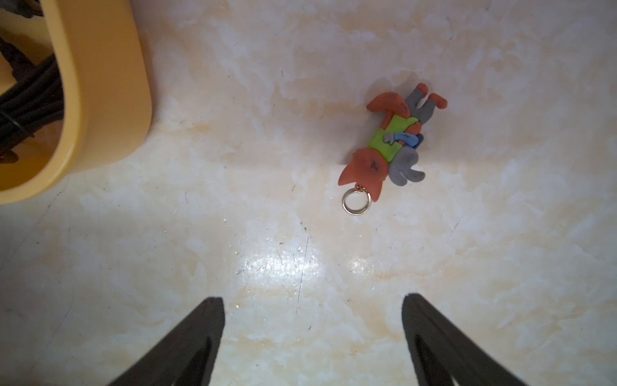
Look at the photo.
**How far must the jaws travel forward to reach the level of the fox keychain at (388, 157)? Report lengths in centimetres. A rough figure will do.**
8

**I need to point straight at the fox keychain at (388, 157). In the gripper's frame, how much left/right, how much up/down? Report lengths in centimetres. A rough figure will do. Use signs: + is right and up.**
(5, 4)

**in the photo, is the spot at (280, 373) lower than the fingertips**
yes

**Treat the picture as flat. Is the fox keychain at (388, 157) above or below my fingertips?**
above

